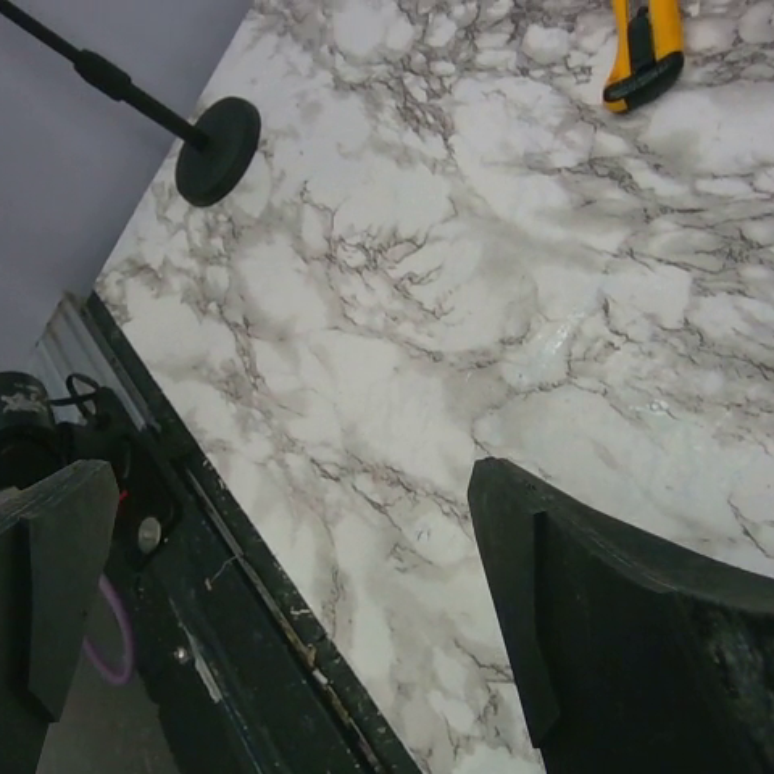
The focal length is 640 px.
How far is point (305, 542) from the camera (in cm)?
41.2
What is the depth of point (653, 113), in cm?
33.0
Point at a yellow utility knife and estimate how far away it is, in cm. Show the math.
Location: (647, 65)
Edge pixels: (616, 56), (682, 56)
Size in the image = 682 - 616 = 66 px
Real size ≈ 3.3 cm
Depth = focal length × real size / size in the image = 640 × 3.3 / 66 = 32.0 cm
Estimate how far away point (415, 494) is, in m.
0.366
